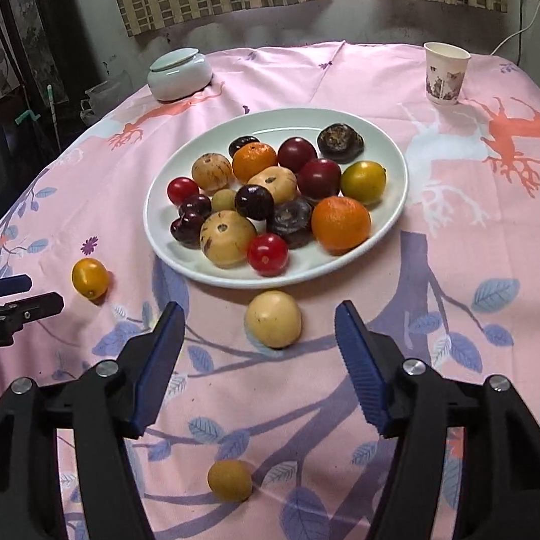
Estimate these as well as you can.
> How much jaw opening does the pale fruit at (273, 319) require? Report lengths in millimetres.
~37 mm
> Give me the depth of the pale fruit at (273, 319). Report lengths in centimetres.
~18.7 cm
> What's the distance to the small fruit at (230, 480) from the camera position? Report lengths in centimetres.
~13.0 cm
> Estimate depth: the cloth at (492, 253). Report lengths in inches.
~8.0 in
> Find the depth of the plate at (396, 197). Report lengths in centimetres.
~23.9 cm
